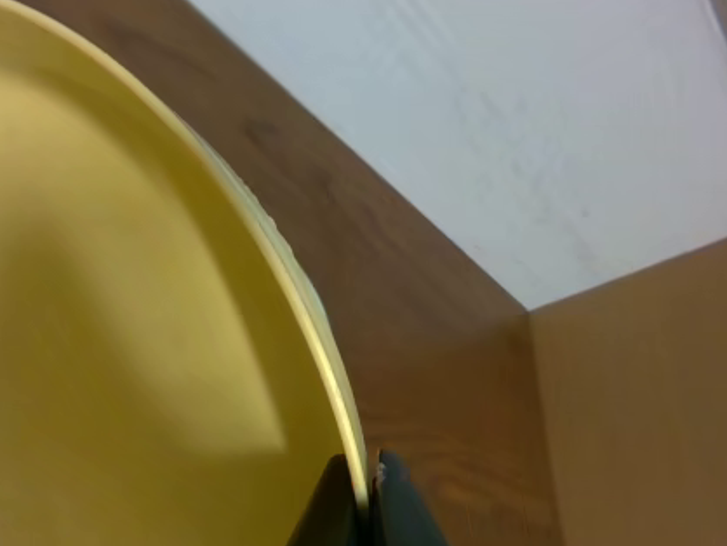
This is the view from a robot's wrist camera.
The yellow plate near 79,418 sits 6.3 cm from the gripper's fingertips.
